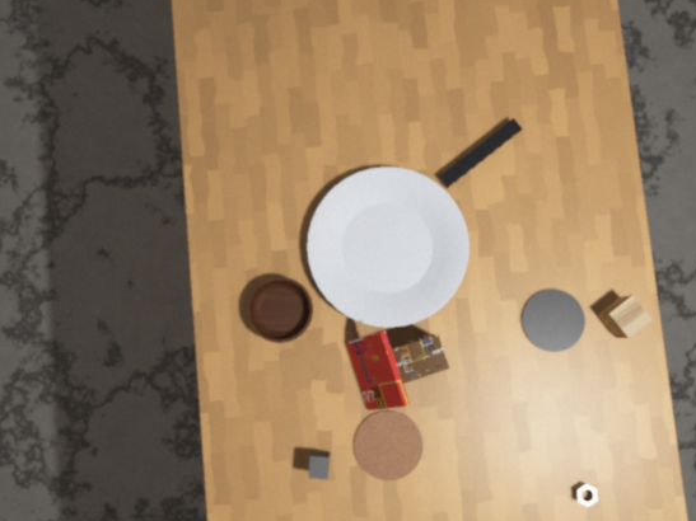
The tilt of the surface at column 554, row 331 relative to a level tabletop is 0 deg.
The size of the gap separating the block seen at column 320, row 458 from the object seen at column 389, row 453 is 3.4 centimeters.
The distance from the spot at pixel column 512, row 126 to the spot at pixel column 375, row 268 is 28.0 centimeters.
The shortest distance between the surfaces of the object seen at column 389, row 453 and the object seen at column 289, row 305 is 14.7 centimeters.
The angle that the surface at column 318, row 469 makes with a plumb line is 90 deg.
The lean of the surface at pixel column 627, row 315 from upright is 90 deg.
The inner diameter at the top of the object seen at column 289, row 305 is 8.2 centimeters.
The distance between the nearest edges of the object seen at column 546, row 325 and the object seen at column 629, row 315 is 2.0 centimeters.
